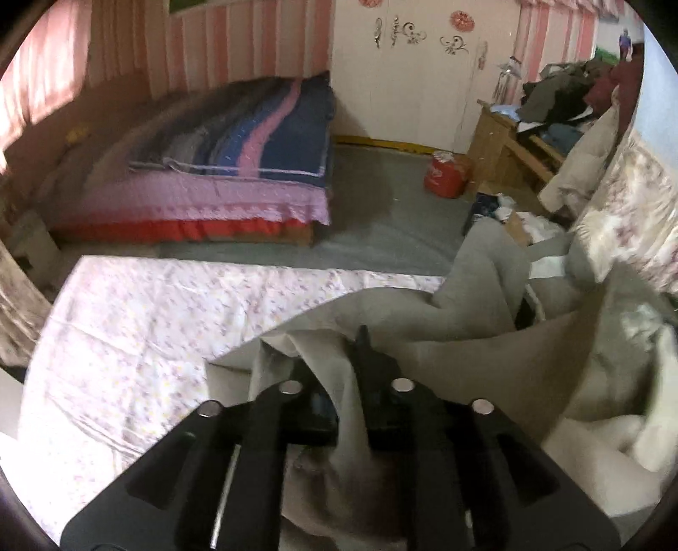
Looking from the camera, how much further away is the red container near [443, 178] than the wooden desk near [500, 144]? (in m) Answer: 0.39
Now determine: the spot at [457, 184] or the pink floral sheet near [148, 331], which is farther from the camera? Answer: spot at [457, 184]
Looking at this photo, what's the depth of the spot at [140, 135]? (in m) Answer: 1.01
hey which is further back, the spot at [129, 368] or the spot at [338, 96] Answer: spot at [338, 96]
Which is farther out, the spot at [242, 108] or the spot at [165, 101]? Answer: spot at [165, 101]
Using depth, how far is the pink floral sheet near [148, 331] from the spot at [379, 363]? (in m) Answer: 0.20
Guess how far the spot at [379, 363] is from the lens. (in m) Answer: 0.10
